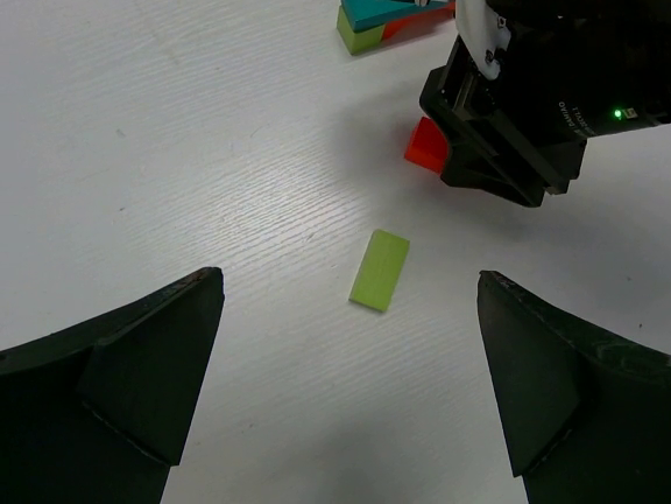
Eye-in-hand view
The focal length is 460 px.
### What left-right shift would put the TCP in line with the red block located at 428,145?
4.8 centimetres right

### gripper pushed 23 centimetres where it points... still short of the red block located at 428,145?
no

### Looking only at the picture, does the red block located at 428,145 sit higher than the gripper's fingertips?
yes

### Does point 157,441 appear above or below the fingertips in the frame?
below

